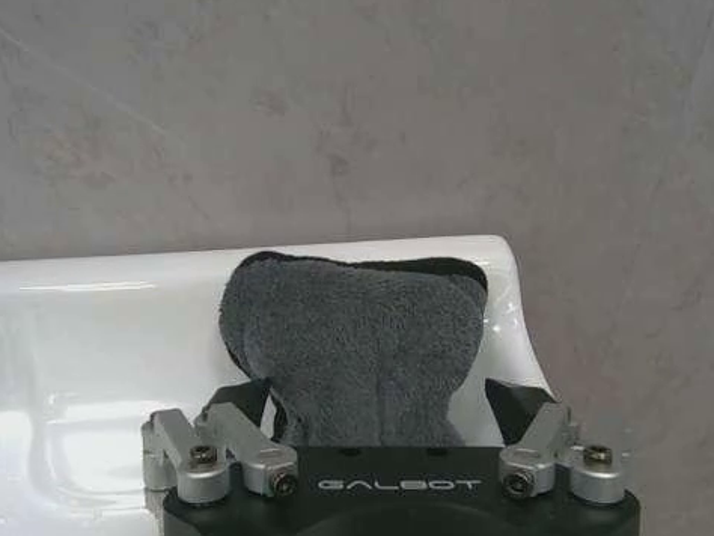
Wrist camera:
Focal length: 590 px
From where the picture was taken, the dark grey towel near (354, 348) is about 0.201m away.
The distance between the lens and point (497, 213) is 0.274m.
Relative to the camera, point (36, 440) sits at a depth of 0.250m.
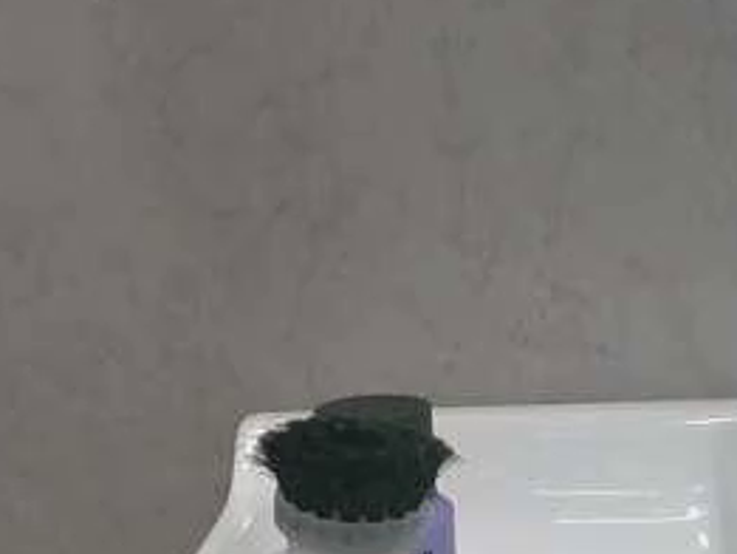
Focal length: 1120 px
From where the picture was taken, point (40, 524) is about 0.549m away.
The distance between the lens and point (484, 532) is 0.474m.
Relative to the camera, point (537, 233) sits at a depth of 0.502m.
